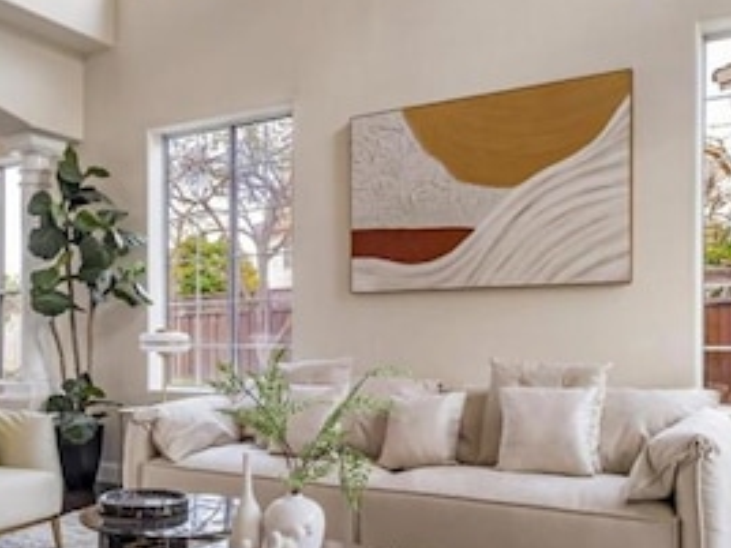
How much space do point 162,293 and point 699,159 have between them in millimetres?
3500

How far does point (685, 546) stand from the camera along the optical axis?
2.98m

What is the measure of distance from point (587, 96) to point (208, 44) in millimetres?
2555

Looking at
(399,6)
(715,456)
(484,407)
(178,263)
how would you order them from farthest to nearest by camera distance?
(178,263), (399,6), (484,407), (715,456)

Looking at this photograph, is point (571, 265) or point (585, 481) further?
point (571, 265)

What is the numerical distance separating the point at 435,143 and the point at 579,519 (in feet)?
7.49

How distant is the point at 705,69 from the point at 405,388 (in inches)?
83.8

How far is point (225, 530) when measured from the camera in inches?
107

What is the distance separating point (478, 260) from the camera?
14.8ft

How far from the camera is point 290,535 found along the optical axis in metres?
2.33

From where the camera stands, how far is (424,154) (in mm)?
4686

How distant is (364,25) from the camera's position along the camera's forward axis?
16.3 ft

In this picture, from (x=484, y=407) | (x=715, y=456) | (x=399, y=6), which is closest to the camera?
(x=715, y=456)

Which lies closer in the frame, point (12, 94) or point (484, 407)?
point (484, 407)

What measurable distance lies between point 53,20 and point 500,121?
3.09 metres

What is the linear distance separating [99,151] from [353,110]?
2128mm

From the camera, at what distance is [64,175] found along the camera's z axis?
559 cm

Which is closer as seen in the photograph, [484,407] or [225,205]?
[484,407]

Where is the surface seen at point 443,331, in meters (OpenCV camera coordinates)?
(0.42, 0.33, 4.61)

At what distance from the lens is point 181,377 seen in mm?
5646

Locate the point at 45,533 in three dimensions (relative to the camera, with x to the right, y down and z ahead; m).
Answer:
(-1.65, 1.33, 4.04)

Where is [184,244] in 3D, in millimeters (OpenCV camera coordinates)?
(-1291, -204, 5759)

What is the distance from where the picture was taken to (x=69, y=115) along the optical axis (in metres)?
5.93
